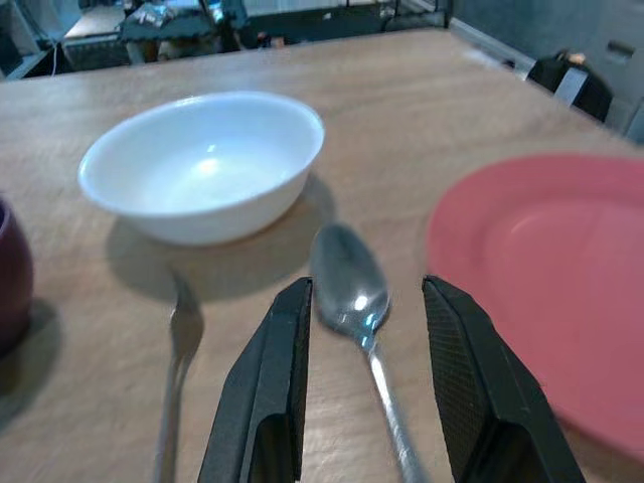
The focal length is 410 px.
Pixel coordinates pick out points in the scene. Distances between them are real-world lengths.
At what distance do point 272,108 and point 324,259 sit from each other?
0.475ft

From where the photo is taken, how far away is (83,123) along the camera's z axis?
1.306 feet

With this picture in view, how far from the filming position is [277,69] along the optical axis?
1.571ft

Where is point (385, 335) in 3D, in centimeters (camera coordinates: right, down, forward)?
(2.9, 4.6, 18.6)

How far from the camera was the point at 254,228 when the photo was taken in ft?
0.731

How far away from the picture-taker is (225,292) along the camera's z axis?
0.702 feet

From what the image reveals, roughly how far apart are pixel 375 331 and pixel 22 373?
16.3 cm

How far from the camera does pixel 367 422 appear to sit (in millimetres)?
158

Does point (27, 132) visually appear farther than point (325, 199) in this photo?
Yes

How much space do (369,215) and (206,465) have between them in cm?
20.4

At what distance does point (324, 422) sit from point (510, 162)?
7.82 inches

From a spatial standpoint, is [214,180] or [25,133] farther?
[25,133]

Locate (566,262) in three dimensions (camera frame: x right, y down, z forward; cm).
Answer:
(12.7, 1.4, 21.2)

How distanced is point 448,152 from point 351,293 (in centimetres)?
16.7

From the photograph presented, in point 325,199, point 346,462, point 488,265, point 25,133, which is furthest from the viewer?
point 25,133

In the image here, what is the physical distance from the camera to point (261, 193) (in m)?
0.191

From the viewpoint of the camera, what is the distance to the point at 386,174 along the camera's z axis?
288 millimetres

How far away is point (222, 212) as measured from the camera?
0.196 meters

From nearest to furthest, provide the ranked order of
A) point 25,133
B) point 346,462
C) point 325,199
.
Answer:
point 346,462 → point 325,199 → point 25,133

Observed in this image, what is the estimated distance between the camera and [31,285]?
20.2 cm

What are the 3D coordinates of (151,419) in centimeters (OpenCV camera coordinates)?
(-7.1, 7.5, 16.5)
